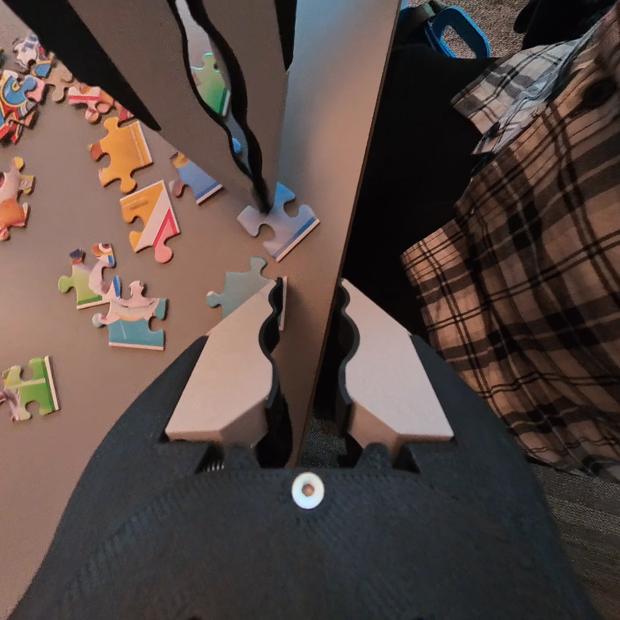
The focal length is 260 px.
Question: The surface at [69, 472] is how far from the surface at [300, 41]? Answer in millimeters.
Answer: Around 313 mm, point to point.

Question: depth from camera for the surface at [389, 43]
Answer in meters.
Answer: About 0.156 m.

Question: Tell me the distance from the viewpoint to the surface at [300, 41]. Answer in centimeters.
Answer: Close to 16.3 cm.

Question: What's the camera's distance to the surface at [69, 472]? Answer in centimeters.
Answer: About 16.9 cm.

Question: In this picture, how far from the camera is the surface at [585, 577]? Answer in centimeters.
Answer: Depth: 72.8 cm.

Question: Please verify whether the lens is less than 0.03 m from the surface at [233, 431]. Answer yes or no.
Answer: No

